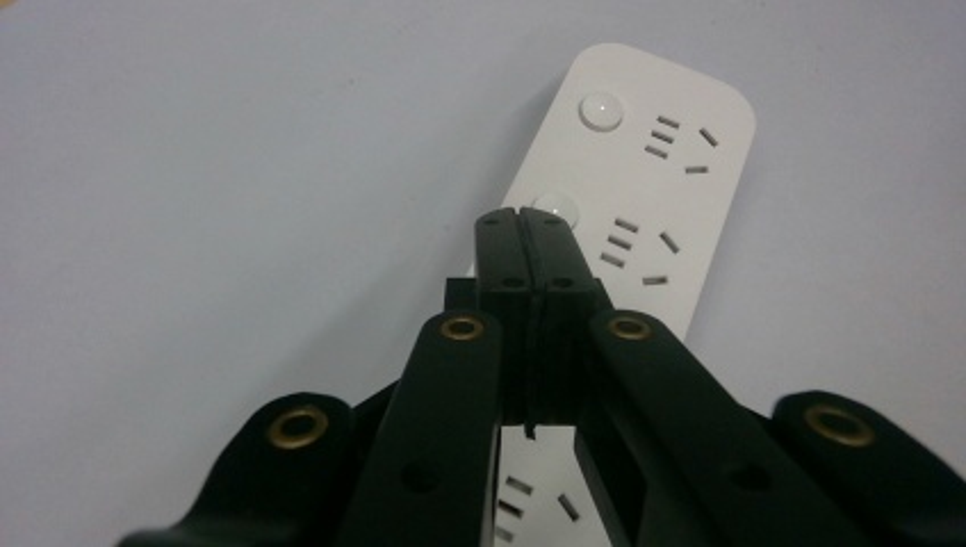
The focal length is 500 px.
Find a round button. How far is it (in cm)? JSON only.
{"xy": [602, 110], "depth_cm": 17.1}
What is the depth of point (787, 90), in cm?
21.3
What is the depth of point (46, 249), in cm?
18.8
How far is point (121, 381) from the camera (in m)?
0.173
